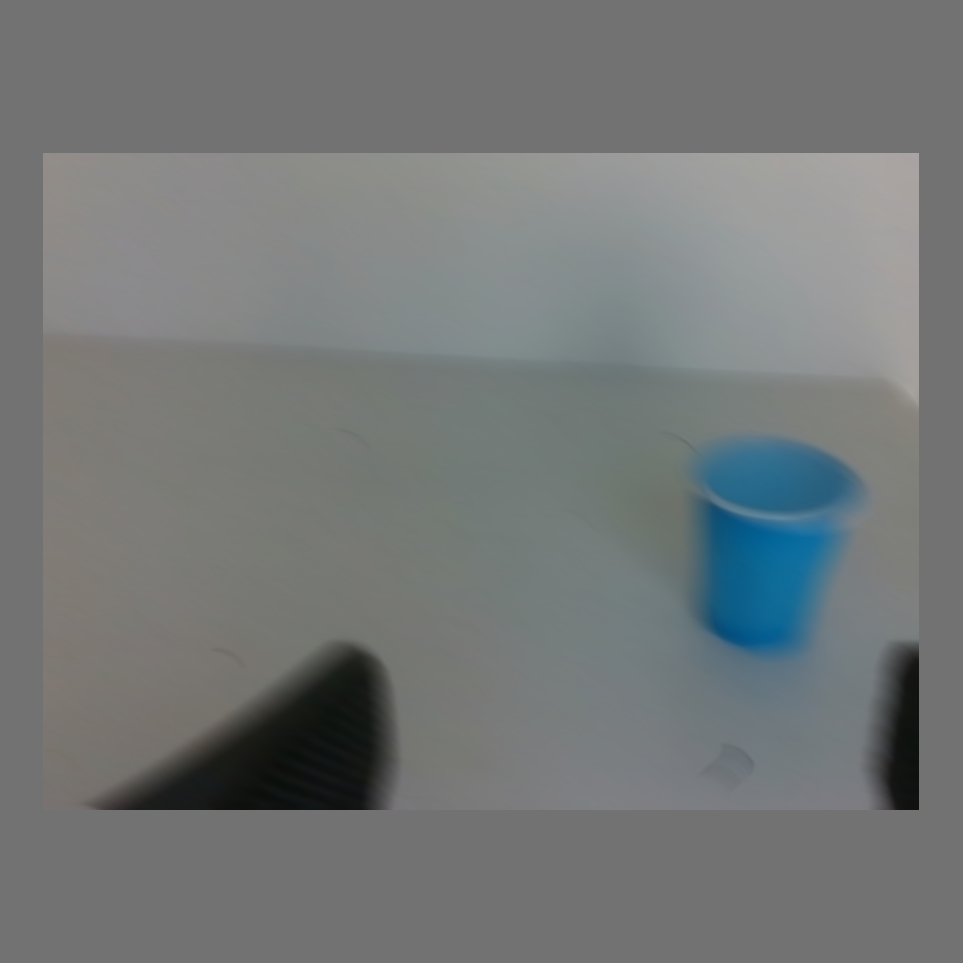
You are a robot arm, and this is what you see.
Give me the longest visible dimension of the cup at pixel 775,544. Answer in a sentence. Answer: It measures roughly 92 mm.
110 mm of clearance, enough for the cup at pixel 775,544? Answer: yes
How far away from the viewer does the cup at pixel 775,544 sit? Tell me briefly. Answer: 326 mm or so.
